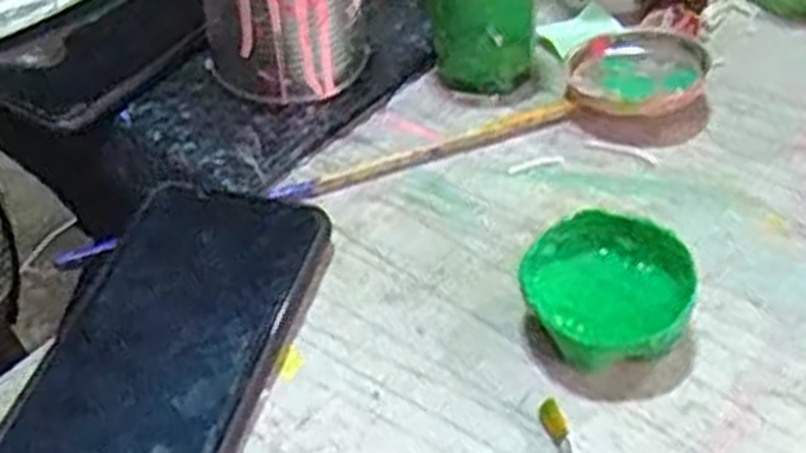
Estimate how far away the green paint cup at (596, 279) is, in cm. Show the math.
Opposite edges: (518, 286), (698, 286)
Real span ≈ 6.0 cm
Span in the image = 698 - 518 = 180 px
Focal length ≈ 1050 px
Distance = focal length · real span / span in the image = 1050 · 6.0 / 180 = 35.0 cm
